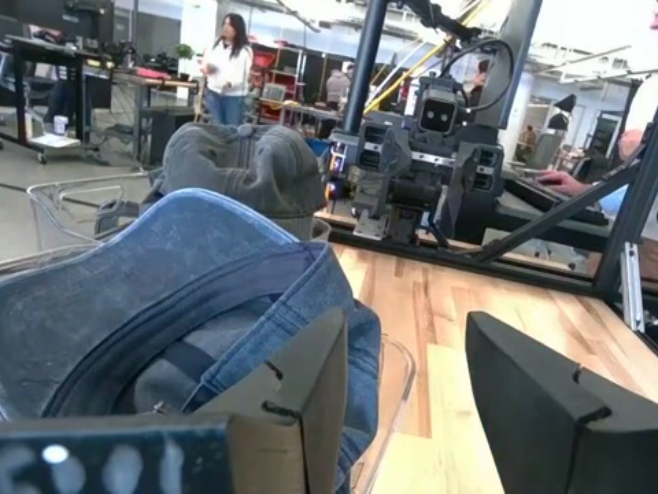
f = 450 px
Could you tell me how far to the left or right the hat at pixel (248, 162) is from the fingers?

Estimate: 15 cm left.

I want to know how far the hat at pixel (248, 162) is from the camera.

Around 48 cm.

